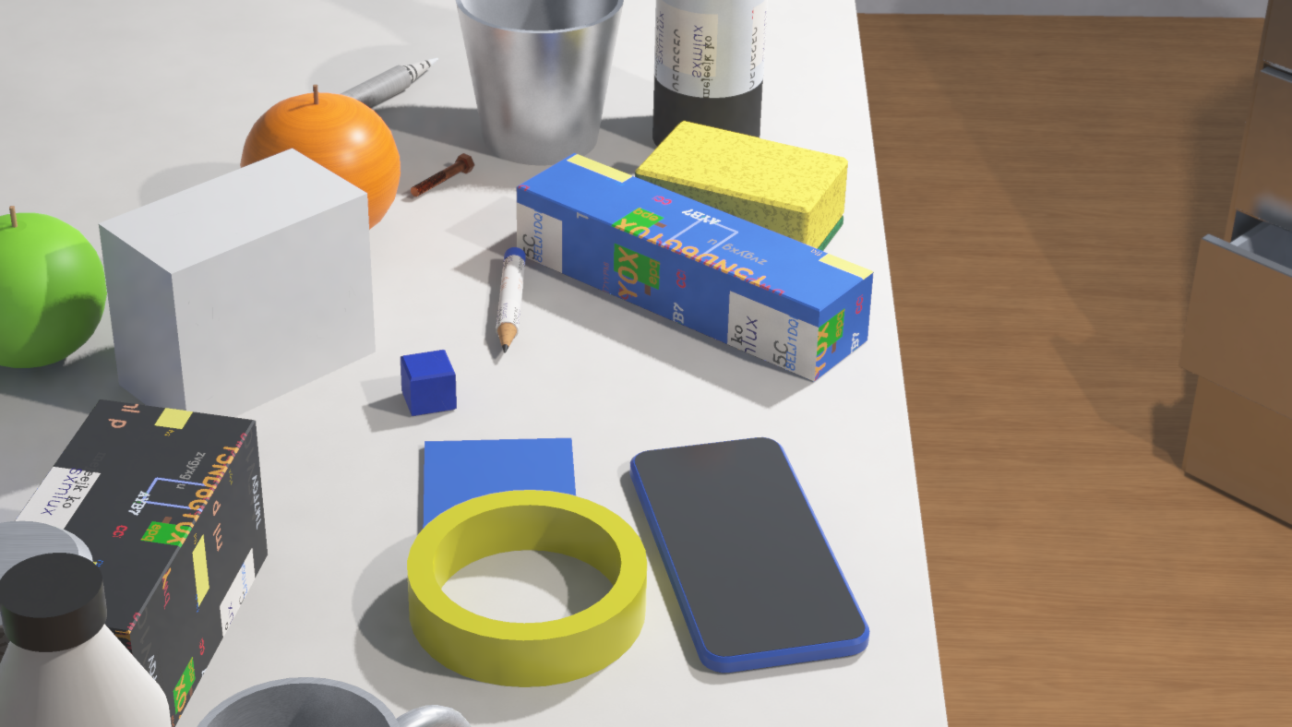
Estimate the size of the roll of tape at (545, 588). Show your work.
Real span ≈ 9.4 cm
Opposite edges: (408, 588), (646, 588)
Span in the image = 646 - 408 = 238 px
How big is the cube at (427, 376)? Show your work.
Real span ≈ 2.7 cm
Opposite edges: (424, 353), (433, 412)
Span in the image = √((433 - 424)² + (412 - 353)²) = 60 px
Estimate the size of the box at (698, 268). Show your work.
Real span ≈ 19.1 cm
Opposite edges: (516, 197), (867, 335)
Span in the image = √((867 - 516)² + (335 - 197)²) = 377 px
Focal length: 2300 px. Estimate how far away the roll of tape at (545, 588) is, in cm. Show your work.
Distance from the camera = focal length · real span / span in the image = 2300 · 9.4 / 238 = 90.8 cm
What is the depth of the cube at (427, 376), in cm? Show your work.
Distance from the camera = focal length · real span / span in the image = 2300 · 2.7 / 60 = 103.5 cm
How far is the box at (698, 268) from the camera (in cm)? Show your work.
Distance from the camera = focal length · real span / span in the image = 2300 · 19.1 / 377 = 116.5 cm
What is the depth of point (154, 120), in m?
1.288
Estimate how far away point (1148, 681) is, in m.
2.077
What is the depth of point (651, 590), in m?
0.953
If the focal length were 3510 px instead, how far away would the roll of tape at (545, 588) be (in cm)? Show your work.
Distance from the camera = focal length · real span / span in the image = 3510 · 9.4 / 238 = 138.6 cm
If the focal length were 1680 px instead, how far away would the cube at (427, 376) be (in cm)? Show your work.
Distance from the camera = focal length · real span / span in the image = 1680 · 2.7 / 60 = 75.6 cm
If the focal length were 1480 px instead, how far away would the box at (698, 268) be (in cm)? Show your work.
Distance from the camera = focal length · real span / span in the image = 1480 · 19.1 / 377 = 75.0 cm
